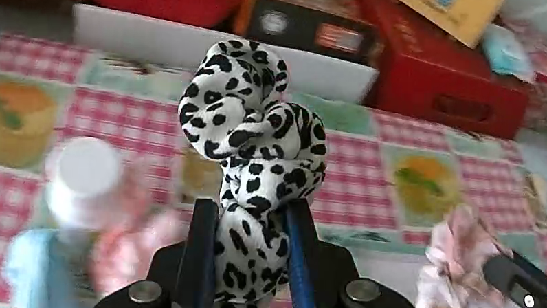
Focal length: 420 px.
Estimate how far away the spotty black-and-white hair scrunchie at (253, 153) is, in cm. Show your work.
True size ≈ 7.6 cm
Edges: (236, 37), (281, 289)
Apparent size = √((281 - 236)² + (289 - 37)²) = 256 px
Distance = focal length × true size / apparent size = 420 × 7.6 / 256 = 12.5 cm
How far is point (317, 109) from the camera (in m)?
0.519
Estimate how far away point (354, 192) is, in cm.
44.5
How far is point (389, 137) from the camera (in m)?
0.520
